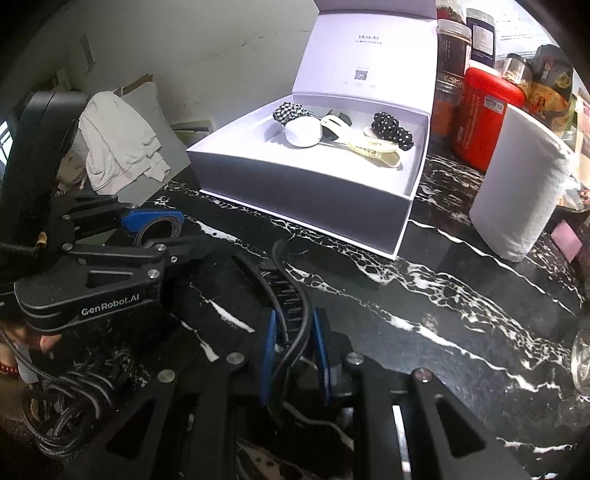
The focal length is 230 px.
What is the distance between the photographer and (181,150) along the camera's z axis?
79.3 cm

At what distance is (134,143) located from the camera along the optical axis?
623 mm

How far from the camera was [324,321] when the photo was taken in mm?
101

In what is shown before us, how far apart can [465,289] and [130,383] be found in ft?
0.892

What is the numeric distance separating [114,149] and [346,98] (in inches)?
31.10

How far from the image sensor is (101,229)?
5.06 inches

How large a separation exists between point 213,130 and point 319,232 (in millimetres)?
850

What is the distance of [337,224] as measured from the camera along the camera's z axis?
173 millimetres

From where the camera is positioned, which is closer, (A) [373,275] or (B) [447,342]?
(B) [447,342]

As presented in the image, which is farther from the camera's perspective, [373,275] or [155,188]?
[155,188]

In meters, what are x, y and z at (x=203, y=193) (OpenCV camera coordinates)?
(-0.105, -0.074, 0.248)

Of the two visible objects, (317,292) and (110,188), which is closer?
(317,292)

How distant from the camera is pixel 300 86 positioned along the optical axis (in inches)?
11.71

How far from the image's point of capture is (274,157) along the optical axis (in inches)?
10.73

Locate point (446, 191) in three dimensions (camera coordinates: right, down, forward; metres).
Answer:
(0.176, -0.073, 0.209)

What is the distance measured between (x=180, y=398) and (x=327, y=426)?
88 millimetres

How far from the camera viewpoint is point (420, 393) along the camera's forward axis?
5.2 centimetres

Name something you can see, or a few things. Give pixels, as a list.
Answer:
- red canister [482, 118]
- white paper roll [519, 191]
